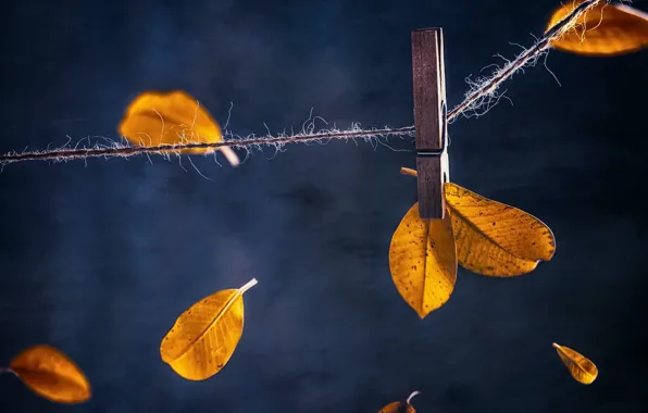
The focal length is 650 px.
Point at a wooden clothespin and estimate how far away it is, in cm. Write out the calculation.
Location: (430, 122)
Edge pixels: (427, 28), (434, 217)
Apparent size = √((434 - 427)² + (217 - 28)²) = 189 px
True size ≈ 7.1 cm
Depth = focal length · true size / apparent size = 650 · 7.1 / 189 = 24.4 cm
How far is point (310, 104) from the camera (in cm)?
34.5
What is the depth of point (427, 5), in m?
0.330
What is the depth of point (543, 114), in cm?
33.0
